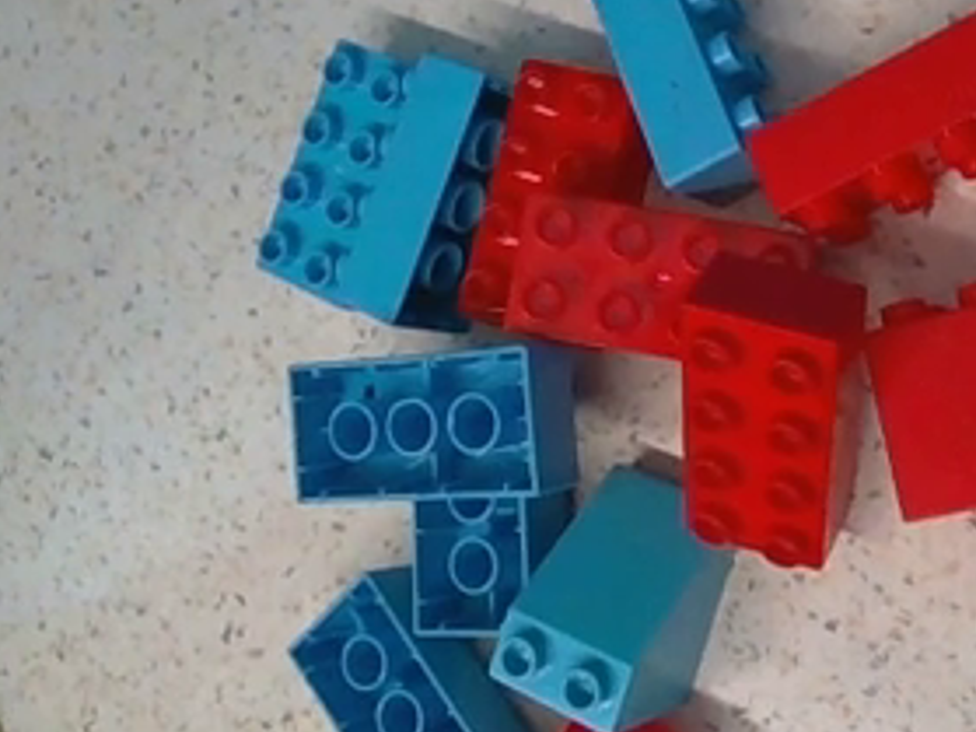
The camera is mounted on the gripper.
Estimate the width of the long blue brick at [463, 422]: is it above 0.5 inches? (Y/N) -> Y
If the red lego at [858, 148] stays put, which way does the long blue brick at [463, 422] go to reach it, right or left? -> right
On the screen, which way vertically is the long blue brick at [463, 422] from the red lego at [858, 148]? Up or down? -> down
